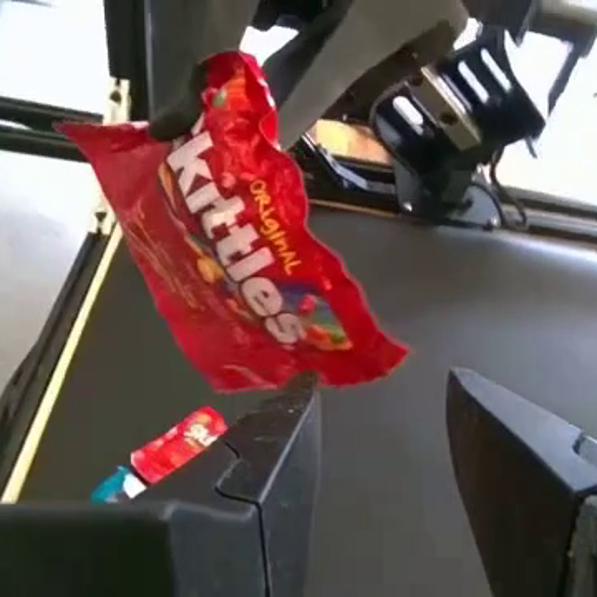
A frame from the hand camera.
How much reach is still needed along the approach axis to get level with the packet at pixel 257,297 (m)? 0.007 m.
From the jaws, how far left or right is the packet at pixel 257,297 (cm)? 2.7 cm left.
